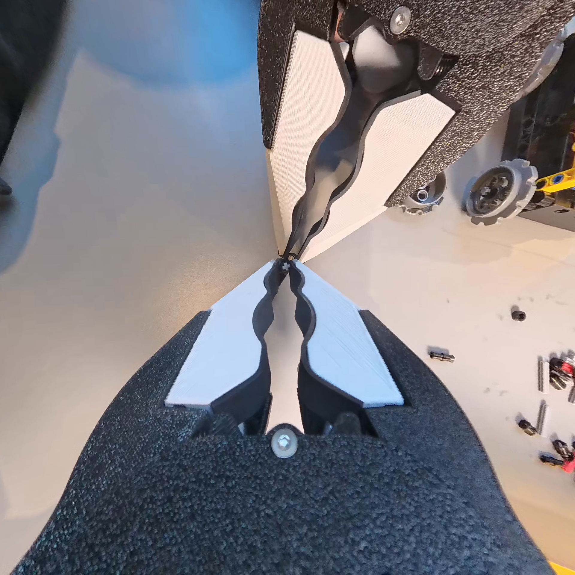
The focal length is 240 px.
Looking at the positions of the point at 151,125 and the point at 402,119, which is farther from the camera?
the point at 151,125

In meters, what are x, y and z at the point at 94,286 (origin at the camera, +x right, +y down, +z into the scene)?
(-0.125, -0.001, 0.156)

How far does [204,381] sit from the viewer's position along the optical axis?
68 millimetres

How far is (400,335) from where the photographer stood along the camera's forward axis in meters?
0.172

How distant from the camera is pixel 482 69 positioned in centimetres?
7.9

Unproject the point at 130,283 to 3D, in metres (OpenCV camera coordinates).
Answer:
(-0.102, -0.003, 0.157)

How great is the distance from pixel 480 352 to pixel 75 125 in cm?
31.4

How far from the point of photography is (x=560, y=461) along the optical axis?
0.179 metres

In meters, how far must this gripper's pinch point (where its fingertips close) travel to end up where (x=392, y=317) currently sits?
0.085

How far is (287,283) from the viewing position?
166 mm

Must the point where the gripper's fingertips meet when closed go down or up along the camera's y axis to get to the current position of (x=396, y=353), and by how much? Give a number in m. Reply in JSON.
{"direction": "down", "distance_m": 0.036}

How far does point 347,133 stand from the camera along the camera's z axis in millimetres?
165

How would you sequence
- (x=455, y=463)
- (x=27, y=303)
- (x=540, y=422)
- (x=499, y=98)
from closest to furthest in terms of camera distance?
(x=455, y=463) < (x=499, y=98) < (x=27, y=303) < (x=540, y=422)

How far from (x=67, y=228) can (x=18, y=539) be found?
7.99 inches

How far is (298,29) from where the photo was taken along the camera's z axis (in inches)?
3.36

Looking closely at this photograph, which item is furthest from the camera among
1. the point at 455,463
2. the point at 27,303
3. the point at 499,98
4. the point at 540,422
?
the point at 540,422

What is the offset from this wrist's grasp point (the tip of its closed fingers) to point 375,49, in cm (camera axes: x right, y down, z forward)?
(3.5, -7.9, -5.8)

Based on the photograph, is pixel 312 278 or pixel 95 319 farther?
pixel 95 319

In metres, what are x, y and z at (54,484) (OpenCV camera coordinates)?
(-0.151, 0.128, 0.157)

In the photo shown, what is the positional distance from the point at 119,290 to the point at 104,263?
0.020 m

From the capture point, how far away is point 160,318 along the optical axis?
16.0 cm

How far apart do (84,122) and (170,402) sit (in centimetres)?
18.8

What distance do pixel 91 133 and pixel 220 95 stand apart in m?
0.085

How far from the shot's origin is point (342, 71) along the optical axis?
89 mm

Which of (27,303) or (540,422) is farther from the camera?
(540,422)

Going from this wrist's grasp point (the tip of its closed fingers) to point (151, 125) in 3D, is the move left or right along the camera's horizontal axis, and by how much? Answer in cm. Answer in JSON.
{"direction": "left", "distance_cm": 8.8}

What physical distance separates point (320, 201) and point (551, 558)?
323 millimetres
